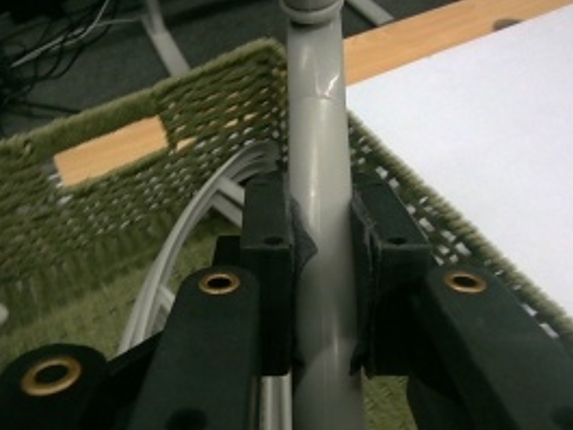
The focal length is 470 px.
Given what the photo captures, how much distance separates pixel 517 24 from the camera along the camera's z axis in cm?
55.9

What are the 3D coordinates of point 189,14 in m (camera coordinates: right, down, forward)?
(-0.387, -0.797, 1.881)

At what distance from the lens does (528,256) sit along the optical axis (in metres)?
0.358

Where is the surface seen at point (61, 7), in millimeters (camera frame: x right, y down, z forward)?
(-903, -832, 1890)

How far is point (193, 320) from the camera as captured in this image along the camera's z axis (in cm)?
6.8

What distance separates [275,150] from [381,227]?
0.301 m

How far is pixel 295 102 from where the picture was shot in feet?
0.390

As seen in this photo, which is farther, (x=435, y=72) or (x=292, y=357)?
(x=435, y=72)

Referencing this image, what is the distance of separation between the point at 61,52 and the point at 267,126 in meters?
1.646

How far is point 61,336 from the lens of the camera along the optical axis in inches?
12.34

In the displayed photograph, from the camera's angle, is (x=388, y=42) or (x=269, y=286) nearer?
(x=269, y=286)

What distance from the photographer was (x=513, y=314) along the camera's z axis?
0.069m

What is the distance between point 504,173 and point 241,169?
0.752 ft

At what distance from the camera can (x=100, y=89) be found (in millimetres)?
1597

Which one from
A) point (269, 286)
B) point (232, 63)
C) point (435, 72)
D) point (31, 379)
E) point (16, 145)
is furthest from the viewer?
point (435, 72)

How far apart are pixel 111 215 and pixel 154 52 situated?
5.052ft

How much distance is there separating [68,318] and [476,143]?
372 millimetres

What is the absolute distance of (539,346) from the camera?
6.3cm

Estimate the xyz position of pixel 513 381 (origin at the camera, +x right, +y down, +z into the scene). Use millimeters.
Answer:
(28, 20, 56)

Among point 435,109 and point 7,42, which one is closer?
point 435,109

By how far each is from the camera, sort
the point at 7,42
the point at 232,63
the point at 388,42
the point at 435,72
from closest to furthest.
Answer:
the point at 232,63 → the point at 435,72 → the point at 388,42 → the point at 7,42

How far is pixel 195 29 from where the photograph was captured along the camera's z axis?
1.813 m

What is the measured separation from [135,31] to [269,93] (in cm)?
168.4
